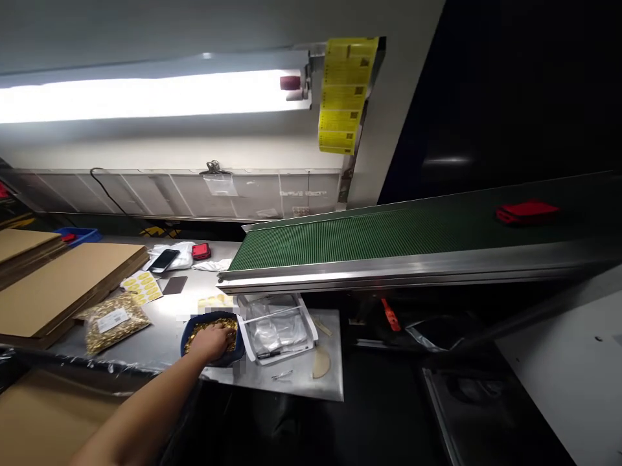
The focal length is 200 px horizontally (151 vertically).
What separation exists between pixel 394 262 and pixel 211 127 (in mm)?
783

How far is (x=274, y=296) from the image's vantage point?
30.94 inches

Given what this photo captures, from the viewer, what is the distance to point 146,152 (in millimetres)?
710

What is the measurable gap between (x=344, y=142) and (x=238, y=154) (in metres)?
0.40

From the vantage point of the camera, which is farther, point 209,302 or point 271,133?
point 209,302

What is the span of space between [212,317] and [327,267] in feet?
1.35

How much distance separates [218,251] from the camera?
3.237ft

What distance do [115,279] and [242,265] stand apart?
23.46 inches

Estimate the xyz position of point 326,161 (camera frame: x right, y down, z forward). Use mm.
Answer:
(50, -315, 673)

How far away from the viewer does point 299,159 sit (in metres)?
0.68

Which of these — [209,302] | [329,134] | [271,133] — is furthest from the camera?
[209,302]

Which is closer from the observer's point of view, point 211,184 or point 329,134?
point 329,134

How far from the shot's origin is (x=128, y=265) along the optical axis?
32.39 inches

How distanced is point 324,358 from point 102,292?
0.88 m

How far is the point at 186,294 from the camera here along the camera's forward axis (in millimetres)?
763

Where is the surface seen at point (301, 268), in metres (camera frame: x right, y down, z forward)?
(-0.025, 0.122, 0.519)

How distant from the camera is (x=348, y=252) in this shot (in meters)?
0.71

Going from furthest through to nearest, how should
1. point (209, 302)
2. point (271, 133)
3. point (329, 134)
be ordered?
1. point (209, 302)
2. point (271, 133)
3. point (329, 134)

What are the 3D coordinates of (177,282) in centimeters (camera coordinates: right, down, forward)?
(-56.4, 28.0, 79.5)

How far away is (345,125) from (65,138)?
1082 mm

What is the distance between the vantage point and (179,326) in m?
0.65

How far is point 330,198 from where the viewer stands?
31.19 inches
